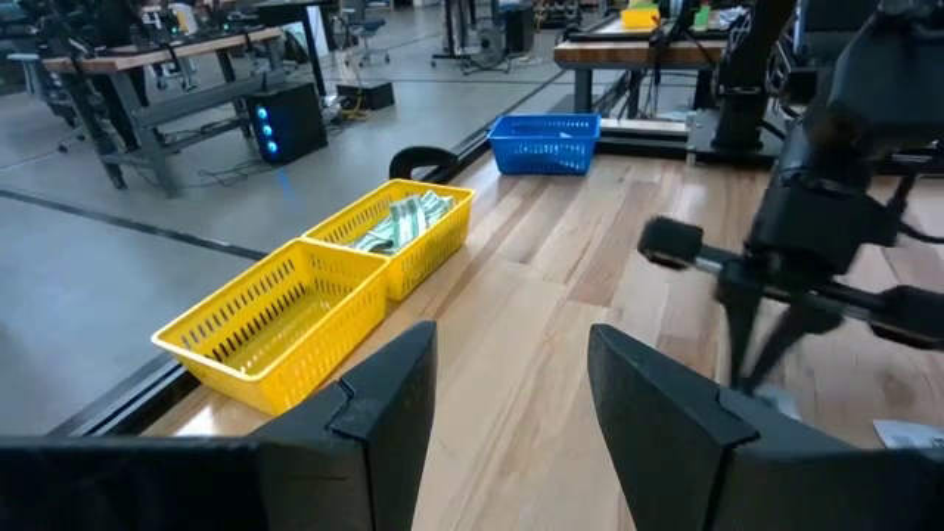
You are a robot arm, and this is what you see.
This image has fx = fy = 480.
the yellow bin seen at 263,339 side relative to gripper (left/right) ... left
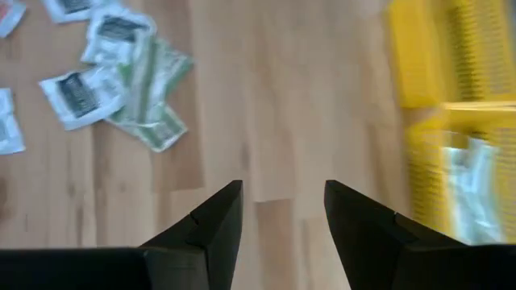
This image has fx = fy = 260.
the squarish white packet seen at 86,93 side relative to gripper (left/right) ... left
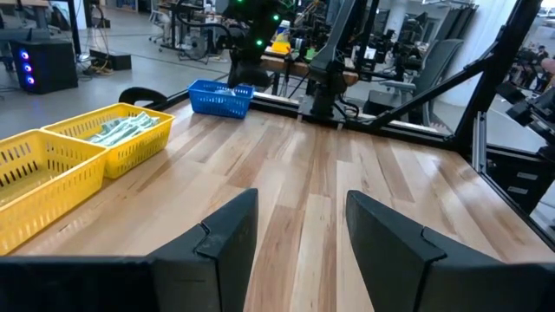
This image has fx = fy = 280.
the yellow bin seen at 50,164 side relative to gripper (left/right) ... left
